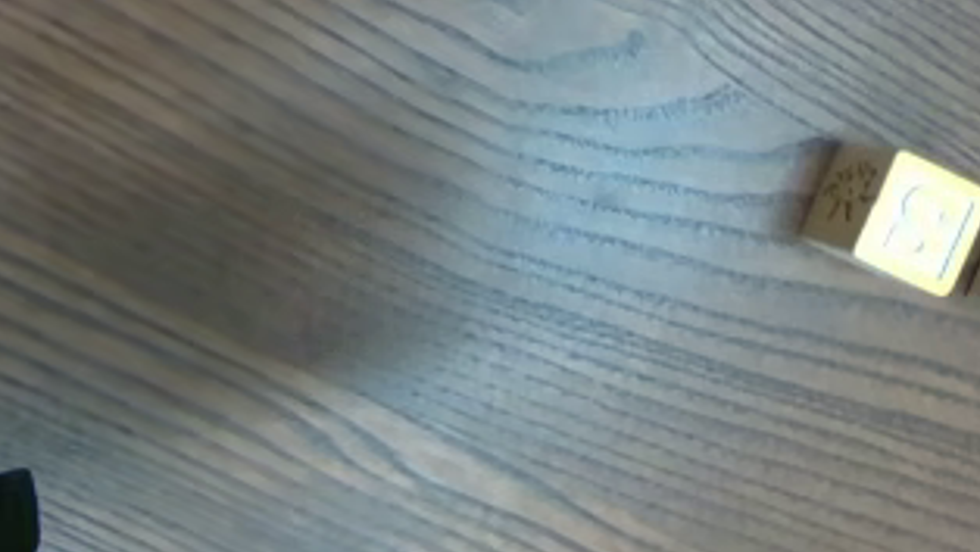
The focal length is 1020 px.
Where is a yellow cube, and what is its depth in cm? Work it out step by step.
Position in the image: (900, 210)
Opposite edges: (822, 181), (971, 245)
Span in pixels = √((971 − 822)² + (245 − 181)²) = 162 px
Physical span ≈ 4.1 cm
Depth = focal length × physical span ÷ span in pixels = 1020 × 4.1 ÷ 162 = 25.8 cm
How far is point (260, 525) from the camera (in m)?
0.27
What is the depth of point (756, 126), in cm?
28.5
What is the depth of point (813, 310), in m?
0.29
